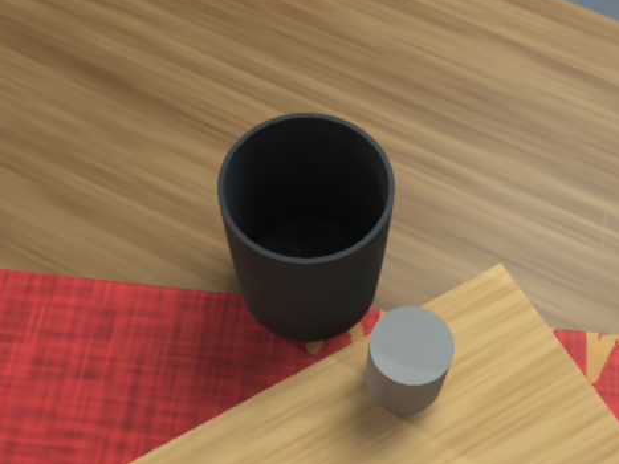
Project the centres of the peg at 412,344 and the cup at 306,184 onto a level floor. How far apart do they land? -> 2.0 inches
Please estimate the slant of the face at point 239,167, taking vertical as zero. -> 0°
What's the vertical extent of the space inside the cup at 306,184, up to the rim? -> 2.3 inches
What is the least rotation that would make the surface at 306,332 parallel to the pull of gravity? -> 3°
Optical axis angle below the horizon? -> 60°
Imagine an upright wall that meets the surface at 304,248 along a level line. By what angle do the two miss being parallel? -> 90°
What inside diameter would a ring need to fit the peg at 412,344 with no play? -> 1.0 inches
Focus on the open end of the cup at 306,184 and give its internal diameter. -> 1.9 inches
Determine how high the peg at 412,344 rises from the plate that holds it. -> 1.1 inches
